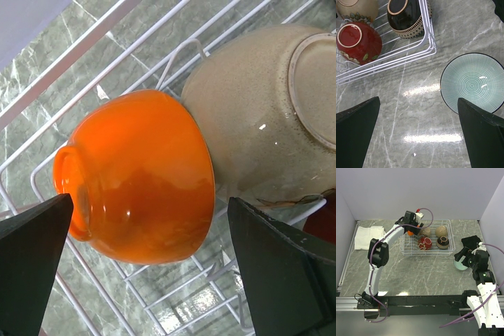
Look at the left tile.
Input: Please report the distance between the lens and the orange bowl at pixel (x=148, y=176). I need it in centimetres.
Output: Around 13.7cm
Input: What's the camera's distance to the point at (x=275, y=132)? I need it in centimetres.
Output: Around 12.5cm
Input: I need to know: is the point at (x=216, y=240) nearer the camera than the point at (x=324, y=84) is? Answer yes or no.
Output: No
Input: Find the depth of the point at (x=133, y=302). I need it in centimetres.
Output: Around 26.0cm
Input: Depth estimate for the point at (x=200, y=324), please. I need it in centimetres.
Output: Around 25.0cm
